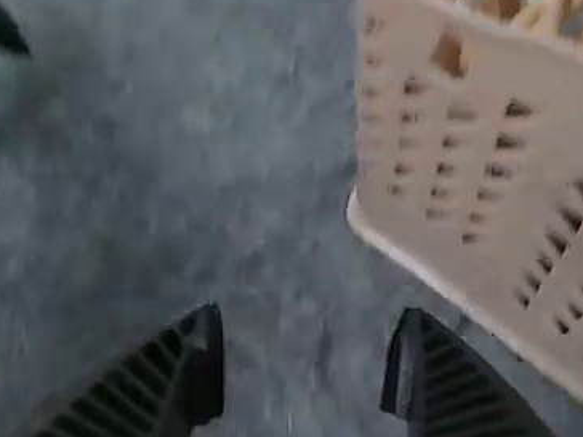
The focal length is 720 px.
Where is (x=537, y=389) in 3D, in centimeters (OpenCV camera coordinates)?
(9.2, 6.4, 27.6)

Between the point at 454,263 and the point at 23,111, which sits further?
the point at 23,111

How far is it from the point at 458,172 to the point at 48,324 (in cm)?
17.3

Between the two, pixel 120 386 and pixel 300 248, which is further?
pixel 300 248

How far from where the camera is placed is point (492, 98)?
0.198 meters

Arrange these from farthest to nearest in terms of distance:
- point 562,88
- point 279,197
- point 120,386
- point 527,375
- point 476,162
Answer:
1. point 279,197
2. point 527,375
3. point 476,162
4. point 562,88
5. point 120,386

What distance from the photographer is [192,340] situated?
0.113 meters

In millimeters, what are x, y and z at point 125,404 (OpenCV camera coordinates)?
(-22, 25, 98)

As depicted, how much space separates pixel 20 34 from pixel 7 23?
2.1 cm

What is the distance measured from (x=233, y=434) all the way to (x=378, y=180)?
11.0 centimetres

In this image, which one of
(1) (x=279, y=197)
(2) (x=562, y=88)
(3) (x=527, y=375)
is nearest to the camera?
(2) (x=562, y=88)

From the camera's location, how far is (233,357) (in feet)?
0.931

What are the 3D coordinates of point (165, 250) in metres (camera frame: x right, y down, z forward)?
(-0.053, 0.014, 0.306)

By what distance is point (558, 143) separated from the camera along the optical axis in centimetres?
19.3

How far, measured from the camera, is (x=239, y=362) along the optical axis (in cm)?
28.3

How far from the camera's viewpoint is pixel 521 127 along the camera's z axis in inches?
7.83

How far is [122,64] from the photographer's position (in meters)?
0.356

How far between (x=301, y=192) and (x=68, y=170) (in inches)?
4.25

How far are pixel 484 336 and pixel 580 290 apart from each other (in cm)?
5.3

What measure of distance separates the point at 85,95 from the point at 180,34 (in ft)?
0.190

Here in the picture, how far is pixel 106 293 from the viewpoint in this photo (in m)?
0.298

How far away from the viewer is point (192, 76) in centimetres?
35.2

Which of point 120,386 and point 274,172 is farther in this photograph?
point 274,172
